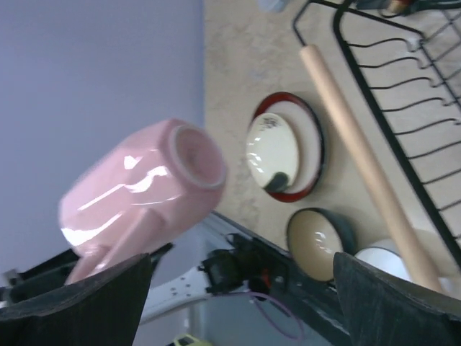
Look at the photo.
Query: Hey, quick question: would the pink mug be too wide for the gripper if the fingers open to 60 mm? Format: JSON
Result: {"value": true}
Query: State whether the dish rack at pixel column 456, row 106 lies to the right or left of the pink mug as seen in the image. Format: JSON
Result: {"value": "right"}
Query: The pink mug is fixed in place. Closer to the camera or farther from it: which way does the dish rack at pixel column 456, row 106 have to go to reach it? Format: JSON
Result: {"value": "closer"}
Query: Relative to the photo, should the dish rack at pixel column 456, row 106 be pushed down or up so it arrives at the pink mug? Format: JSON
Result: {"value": "down"}
